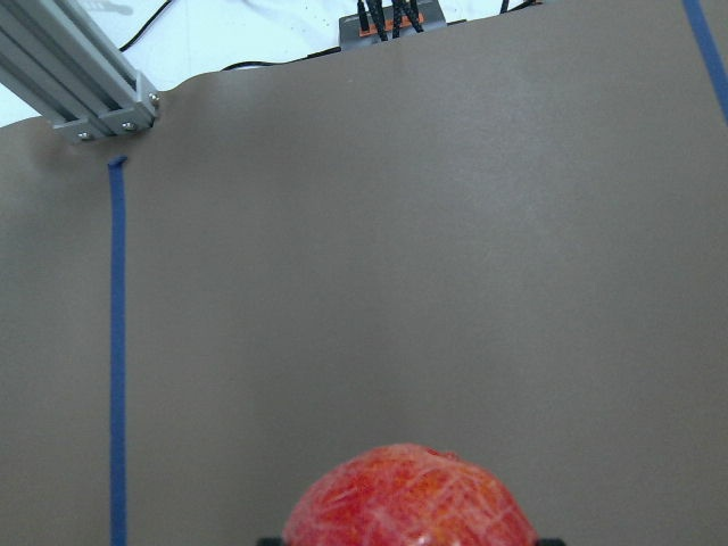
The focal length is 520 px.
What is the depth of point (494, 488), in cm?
13.9
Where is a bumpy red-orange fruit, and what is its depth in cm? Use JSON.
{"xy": [403, 494], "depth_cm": 12.7}
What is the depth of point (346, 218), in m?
0.341
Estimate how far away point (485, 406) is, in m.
0.296
